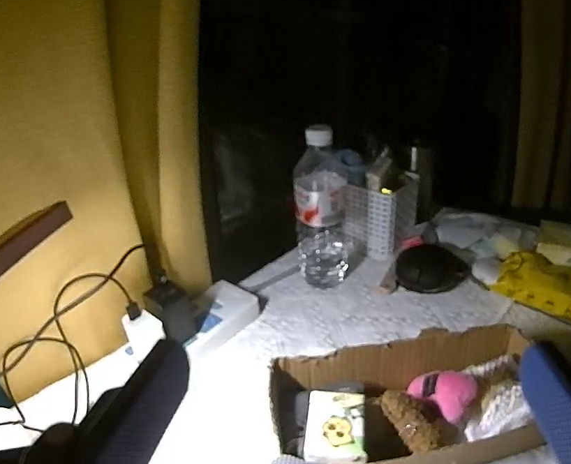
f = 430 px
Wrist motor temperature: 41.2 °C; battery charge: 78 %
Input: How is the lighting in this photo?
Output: The tabletop is brightly lit in places, while the window behind it is dark.
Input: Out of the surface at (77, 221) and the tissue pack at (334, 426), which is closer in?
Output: tissue pack at (334, 426)
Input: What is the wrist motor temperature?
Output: 41.2 °C
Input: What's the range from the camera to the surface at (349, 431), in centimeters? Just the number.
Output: 30.0
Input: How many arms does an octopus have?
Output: Eight arms
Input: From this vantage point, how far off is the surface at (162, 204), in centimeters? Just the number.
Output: 43.9
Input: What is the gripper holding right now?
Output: The gripper isn't holding anything.
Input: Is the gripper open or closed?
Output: It is open
